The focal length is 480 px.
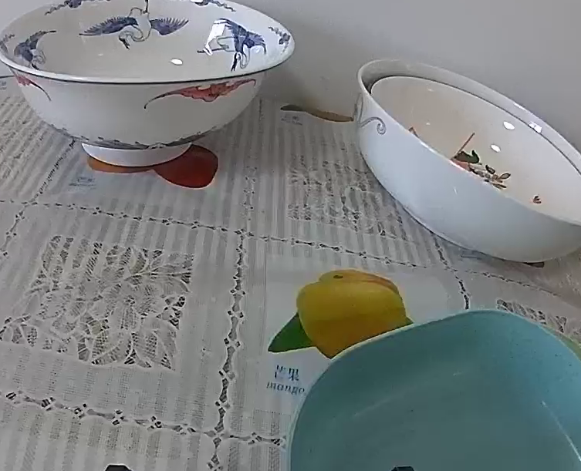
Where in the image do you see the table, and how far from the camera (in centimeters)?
(83, 297), 20.2 centimeters

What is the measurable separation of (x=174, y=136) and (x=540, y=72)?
34.4 cm

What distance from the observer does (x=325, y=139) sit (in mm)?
364

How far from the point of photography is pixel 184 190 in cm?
27.7

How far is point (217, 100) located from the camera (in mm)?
239

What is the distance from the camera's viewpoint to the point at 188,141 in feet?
0.874

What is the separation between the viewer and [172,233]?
0.246 m

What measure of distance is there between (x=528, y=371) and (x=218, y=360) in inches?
5.13

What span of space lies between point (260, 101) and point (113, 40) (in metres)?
0.130

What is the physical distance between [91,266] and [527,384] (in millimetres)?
205

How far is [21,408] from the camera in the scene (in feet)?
0.511

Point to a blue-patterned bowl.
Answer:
[145, 73]

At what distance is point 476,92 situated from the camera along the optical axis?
0.376m

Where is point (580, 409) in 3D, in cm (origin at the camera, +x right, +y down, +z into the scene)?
(12.1, 6.3, 15.9)

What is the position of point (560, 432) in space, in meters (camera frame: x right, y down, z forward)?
(0.113, 0.073, 0.161)

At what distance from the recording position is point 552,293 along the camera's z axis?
299mm

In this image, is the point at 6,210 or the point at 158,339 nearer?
the point at 158,339

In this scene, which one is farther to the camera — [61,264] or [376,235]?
[376,235]

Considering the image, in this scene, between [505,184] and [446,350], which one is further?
[505,184]
